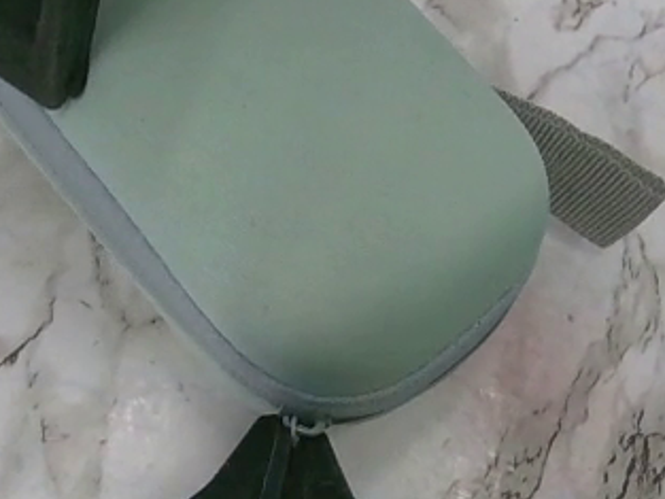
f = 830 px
Straight-line distance, the umbrella located at [273, 147] to the point at [510, 368]: 8 cm.
The 3D distance between the point at [455, 272] and the point at [555, 251] comes to 7 cm.
The camera is separated from the umbrella located at [273, 147] by 13 cm.
Of the point at [642, 277] and the point at [455, 272], the lower depth value goes to the point at [455, 272].
Comparing the point at [510, 368] with the point at [360, 338], the nearer to the camera is the point at [360, 338].
Going straight from the point at [642, 277] to the point at [360, 338] covers 10 cm.
The z-distance from the camera to the point at [175, 266] is 12 cm.
